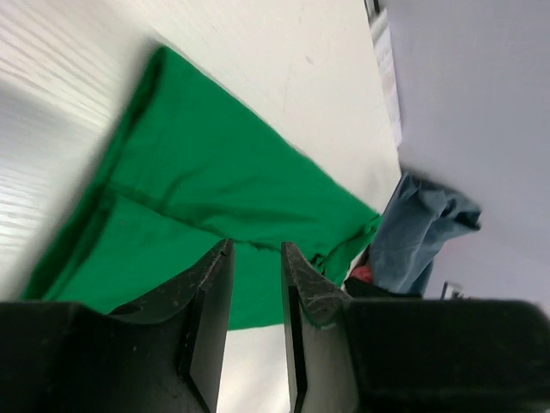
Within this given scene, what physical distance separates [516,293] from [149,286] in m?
0.954

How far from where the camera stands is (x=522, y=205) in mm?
619

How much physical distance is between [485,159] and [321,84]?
1.273 feet

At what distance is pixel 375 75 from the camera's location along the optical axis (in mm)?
390

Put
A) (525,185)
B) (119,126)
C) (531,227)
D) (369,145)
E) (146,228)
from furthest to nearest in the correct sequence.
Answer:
(531,227) → (525,185) → (369,145) → (146,228) → (119,126)

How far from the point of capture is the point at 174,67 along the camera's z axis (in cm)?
17.3

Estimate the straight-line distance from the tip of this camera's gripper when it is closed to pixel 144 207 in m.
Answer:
0.087

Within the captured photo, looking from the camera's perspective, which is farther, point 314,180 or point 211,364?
point 314,180

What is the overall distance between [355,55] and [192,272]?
1.007ft

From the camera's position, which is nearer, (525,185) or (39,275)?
(39,275)

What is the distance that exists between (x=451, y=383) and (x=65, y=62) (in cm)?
17.2

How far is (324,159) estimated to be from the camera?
386mm

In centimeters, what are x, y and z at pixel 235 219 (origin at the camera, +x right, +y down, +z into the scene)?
(-2.8, 0.8, 27.9)

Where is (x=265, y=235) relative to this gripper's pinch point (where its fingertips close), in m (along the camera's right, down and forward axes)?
(0.003, 0.008, 0.185)

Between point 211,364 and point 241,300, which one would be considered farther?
point 241,300

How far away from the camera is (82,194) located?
6.92 inches

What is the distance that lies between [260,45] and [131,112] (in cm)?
10.5

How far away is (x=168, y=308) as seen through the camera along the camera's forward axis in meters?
0.075

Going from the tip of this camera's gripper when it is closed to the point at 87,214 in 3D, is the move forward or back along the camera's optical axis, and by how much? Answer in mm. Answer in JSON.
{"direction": "forward", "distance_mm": 29}

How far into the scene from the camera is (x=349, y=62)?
1.083 ft

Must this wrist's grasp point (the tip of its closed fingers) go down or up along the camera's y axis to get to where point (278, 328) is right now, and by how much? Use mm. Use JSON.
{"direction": "down", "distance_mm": 169}

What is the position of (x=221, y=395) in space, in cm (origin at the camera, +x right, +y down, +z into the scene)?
(-6.7, 26.1, 47.2)

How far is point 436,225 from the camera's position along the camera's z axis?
792 millimetres

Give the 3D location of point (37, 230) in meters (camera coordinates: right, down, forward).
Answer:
(-0.115, 0.010, 0.166)

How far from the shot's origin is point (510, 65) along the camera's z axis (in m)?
0.337

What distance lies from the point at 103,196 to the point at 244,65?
0.123 m

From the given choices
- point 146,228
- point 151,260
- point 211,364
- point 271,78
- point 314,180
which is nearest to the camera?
point 211,364
